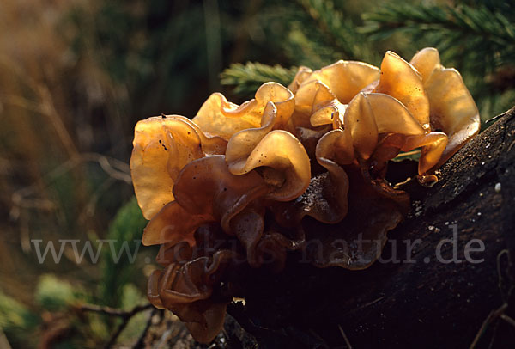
From where the picture was taken, the fungus fruiting body is about sixteen centimetres away.
Looking through the camera, the surface at (233, 111) is about seventeen centimetres away.
The depth of the surface at (325, 149) is sixteen centimetres.
The surface at (487, 200) appears at a camera distance of fifteen centimetres.
Relative to the camera, the surface at (410, 297) sits at a depth of fifteen centimetres.
